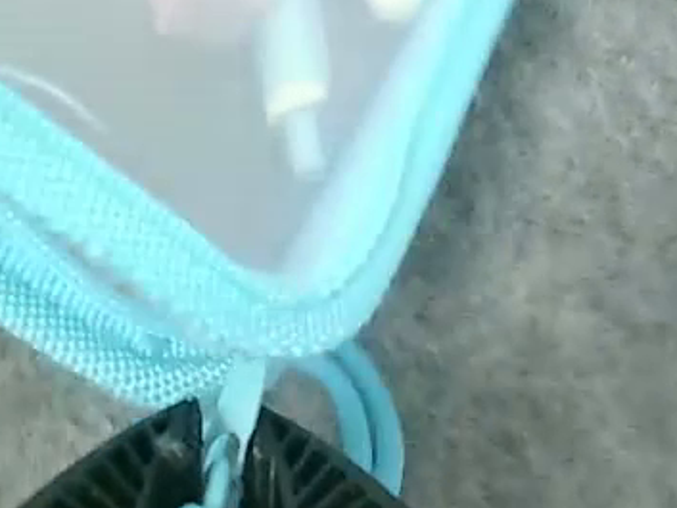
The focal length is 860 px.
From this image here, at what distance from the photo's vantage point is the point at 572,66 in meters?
0.211

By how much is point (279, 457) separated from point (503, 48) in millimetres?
127

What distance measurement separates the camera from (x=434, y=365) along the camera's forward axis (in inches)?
7.68

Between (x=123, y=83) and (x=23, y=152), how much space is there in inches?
2.97

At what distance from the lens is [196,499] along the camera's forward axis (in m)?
0.125

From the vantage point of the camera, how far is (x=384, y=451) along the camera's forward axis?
0.186 m

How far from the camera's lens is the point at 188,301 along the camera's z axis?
12.7cm

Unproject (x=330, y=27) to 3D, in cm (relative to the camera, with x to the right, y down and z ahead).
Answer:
(-0.2, -5.3, 20.5)

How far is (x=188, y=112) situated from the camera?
19.3 centimetres

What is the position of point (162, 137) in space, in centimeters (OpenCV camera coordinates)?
(-3.9, -2.6, 19.2)

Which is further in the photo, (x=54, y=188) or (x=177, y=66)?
(x=177, y=66)

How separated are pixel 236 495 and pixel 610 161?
0.127 m

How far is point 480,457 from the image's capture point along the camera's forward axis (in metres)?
0.193

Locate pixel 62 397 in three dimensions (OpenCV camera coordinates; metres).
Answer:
(-0.059, 0.031, 0.181)

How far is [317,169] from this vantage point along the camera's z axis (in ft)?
0.648

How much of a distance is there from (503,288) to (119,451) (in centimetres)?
10.9

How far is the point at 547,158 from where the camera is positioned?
0.678 feet

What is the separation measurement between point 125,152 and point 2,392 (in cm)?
5.8

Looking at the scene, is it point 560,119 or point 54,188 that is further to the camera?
point 560,119

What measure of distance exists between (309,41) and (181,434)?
110 millimetres

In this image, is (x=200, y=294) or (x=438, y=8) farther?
(x=438, y=8)
